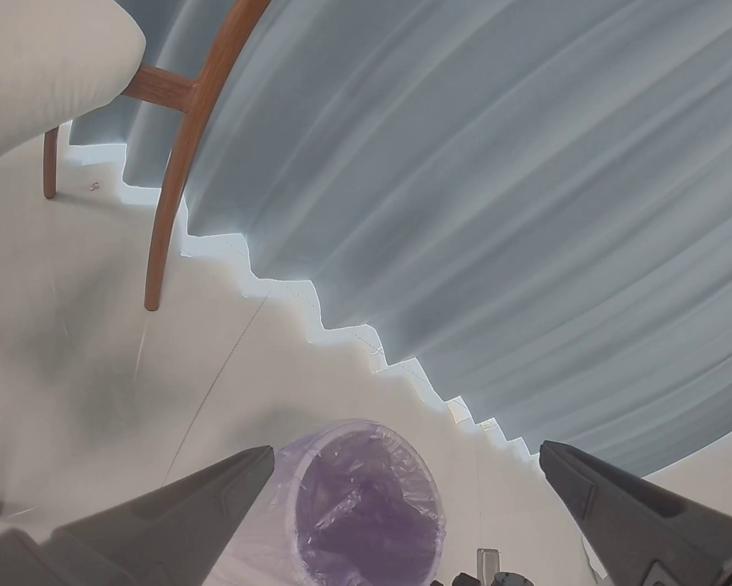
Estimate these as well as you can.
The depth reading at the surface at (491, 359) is 70.2 centimetres.
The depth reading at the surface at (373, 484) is 35.1 centimetres.
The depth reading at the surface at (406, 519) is 32.3 centimetres.
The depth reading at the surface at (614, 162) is 39.1 centimetres.
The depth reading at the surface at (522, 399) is 75.5 centimetres.
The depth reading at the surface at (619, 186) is 39.6 centimetres.
